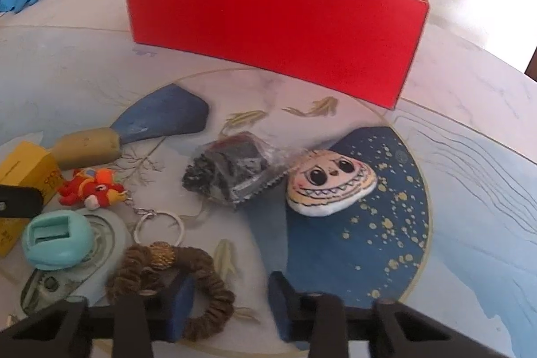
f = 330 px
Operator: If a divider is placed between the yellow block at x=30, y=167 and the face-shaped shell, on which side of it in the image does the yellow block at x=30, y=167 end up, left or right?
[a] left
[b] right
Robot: [a]
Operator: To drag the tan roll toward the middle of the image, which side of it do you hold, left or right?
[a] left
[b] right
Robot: [b]
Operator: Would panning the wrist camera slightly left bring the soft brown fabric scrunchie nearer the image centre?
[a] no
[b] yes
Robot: [b]
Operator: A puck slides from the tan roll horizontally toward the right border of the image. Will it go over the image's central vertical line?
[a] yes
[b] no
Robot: [a]
